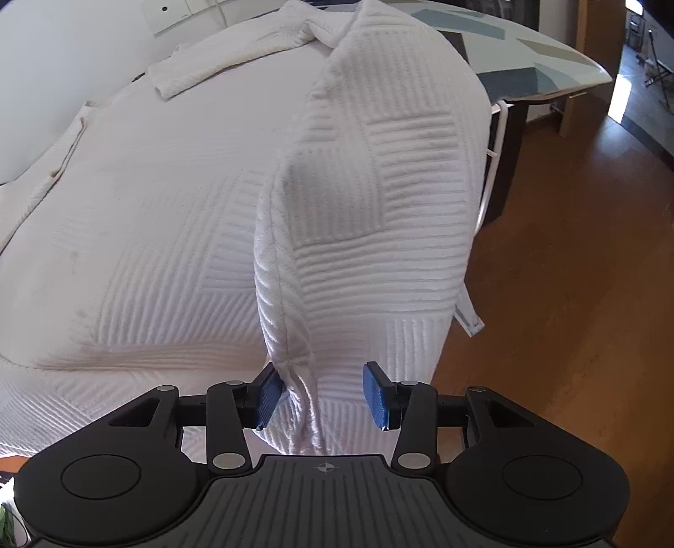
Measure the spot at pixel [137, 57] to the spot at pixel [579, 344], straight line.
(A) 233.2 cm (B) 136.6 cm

B

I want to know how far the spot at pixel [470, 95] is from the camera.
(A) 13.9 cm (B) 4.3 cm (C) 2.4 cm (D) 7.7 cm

A

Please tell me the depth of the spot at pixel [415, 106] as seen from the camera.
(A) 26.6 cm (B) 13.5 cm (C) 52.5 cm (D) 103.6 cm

B

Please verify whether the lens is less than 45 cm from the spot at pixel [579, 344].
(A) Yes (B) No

B

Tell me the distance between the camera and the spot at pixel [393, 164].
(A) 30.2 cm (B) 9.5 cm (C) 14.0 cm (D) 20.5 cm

C

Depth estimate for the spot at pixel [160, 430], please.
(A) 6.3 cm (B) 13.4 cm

A

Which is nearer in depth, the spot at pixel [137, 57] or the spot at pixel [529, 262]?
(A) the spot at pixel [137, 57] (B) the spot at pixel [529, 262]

A

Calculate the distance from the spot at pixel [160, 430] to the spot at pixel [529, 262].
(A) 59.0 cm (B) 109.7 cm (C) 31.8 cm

B

